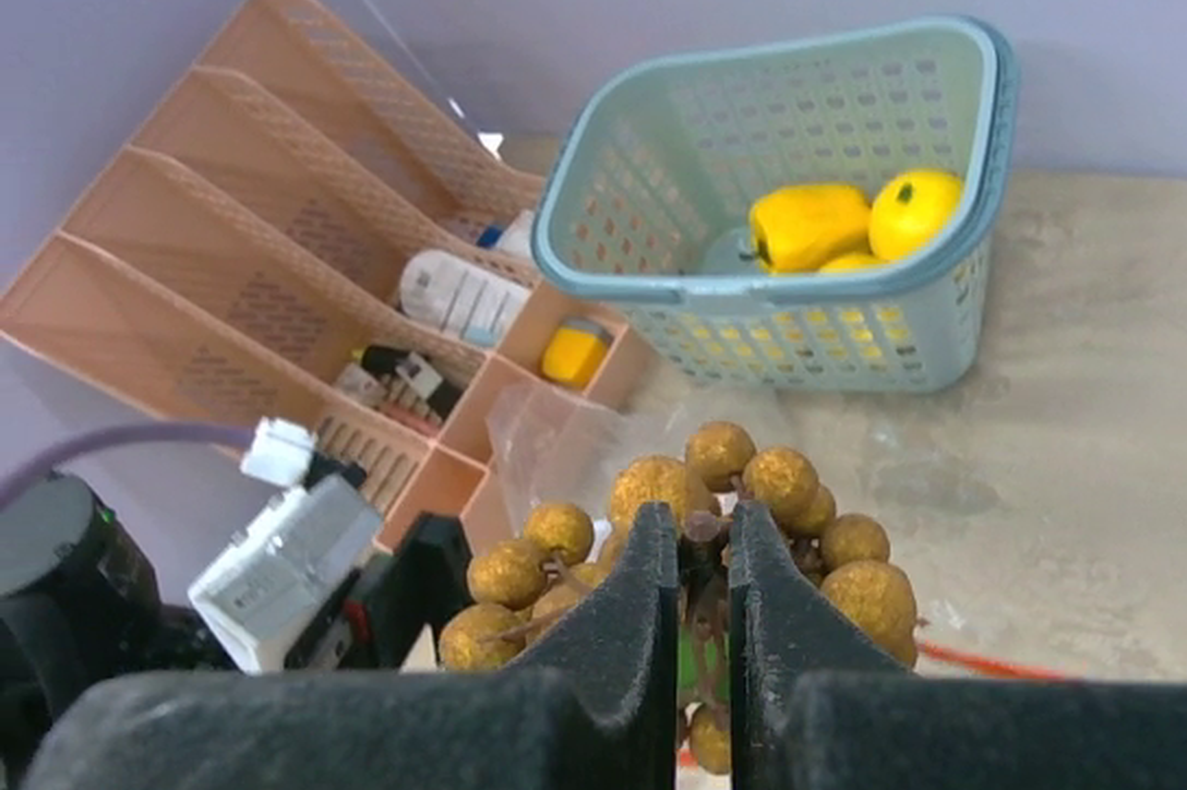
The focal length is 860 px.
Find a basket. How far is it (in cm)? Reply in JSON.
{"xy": [830, 341], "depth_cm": 53.9}
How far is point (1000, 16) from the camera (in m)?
0.546
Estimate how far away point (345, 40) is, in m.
0.677
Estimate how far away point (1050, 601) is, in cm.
50.6
